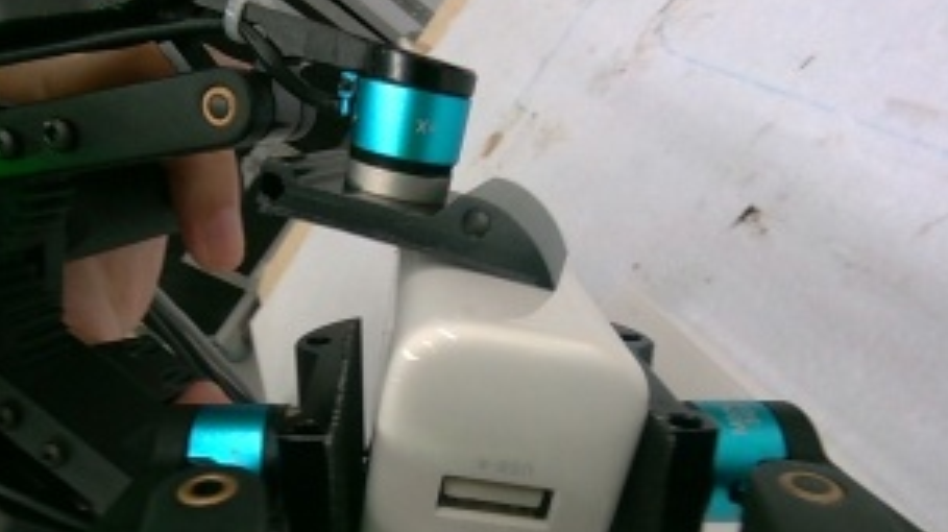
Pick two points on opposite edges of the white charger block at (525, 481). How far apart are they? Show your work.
True size ≈ 2.9 cm
Edge pixels: (374, 458), (618, 495)
Apparent size = √((618 − 374)² + (495 − 458)²) = 247 px
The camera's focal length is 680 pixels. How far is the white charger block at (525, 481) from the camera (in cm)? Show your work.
Distance from the camera = focal length × true size ÷ apparent size = 680 × 2.9 ÷ 247 = 8.0 cm
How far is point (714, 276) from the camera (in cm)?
22.7
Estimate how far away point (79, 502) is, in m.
0.124
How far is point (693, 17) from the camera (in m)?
0.282
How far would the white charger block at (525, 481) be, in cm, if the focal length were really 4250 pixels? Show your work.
Distance from the camera = focal length × true size ÷ apparent size = 4250 × 2.9 ÷ 247 = 49.9 cm
